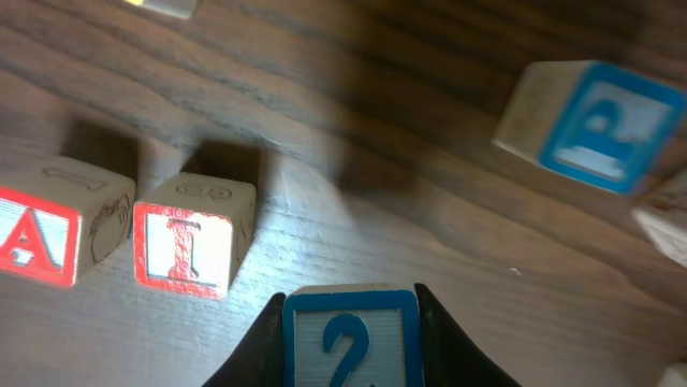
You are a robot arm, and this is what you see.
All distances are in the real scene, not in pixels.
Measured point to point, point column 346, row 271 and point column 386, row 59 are 82 mm apart.
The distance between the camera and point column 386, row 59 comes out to 115 mm.
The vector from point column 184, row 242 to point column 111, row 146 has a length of 52 mm.
